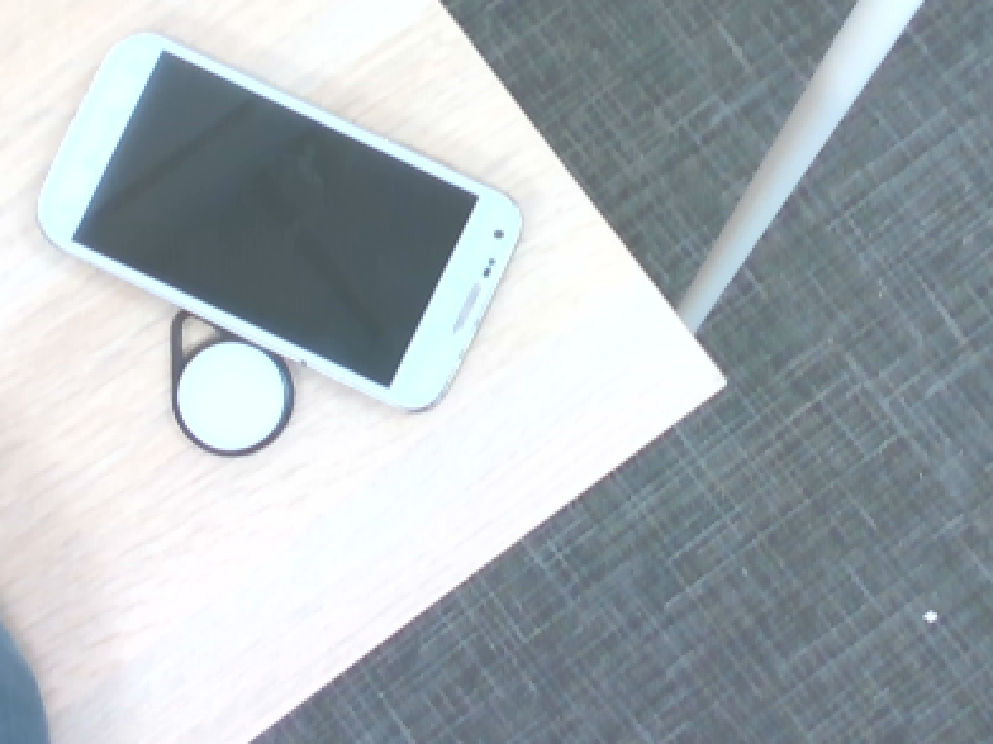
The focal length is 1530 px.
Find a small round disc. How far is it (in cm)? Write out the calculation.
Pixel: (229, 398)
Endpoints: (174, 371), (284, 423)
Apparent size = sqrt((284 - 174)^2 + (423 - 371)^2) = 122 px
Real size: about 3.5 cm
Distance = focal length * real size / apparent size = 1530 * 3.5 / 122 = 43.9 cm
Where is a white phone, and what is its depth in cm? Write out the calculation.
Pixel: (282, 221)
Endpoints: (68, 126), (483, 315)
Apparent size = sqrt((483 - 68)^2 + (315 - 126)^2) = 456 px
Real size: about 13.1 cm
Distance = focal length * real size / apparent size = 1530 * 13.1 / 456 = 44.0 cm
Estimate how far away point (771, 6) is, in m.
1.30
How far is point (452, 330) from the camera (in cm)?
43.6
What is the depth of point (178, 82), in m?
0.44
